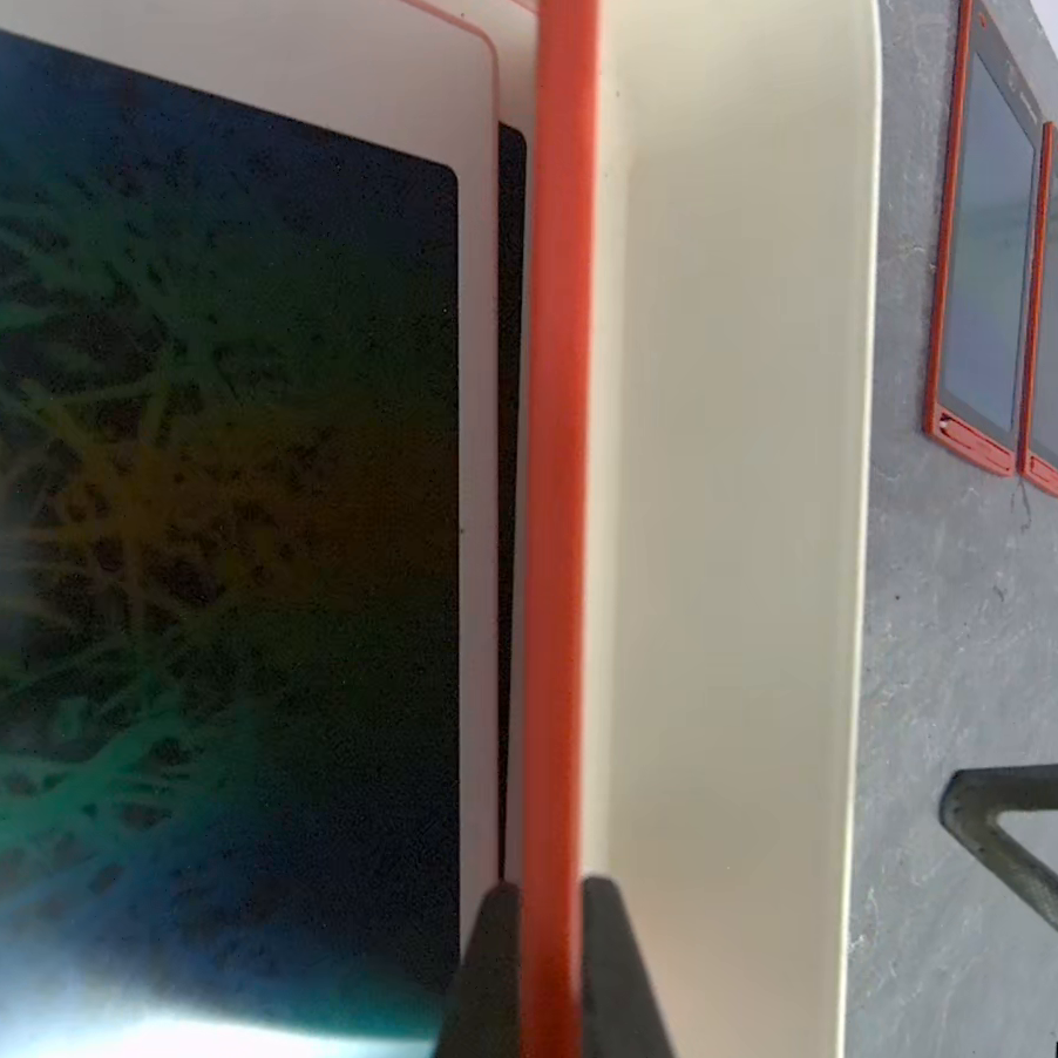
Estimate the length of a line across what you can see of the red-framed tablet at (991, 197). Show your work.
Actual size ≈ 22.9 cm
Endpoints: (969, 460), (1004, 42)
Apparent size = √((1004 - 969)² + (460 - 42)²) = 419 px
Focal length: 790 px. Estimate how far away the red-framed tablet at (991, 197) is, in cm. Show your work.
Distance from the camera = focal length × actual size / apparent size = 790 × 22.9 / 419 = 43.2 cm
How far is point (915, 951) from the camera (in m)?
0.414
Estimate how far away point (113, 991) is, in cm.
12.2
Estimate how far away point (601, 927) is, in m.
0.083
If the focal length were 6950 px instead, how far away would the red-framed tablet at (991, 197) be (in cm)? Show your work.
Distance from the camera = focal length × actual size / apparent size = 6950 × 22.9 / 419 = 379.8 cm
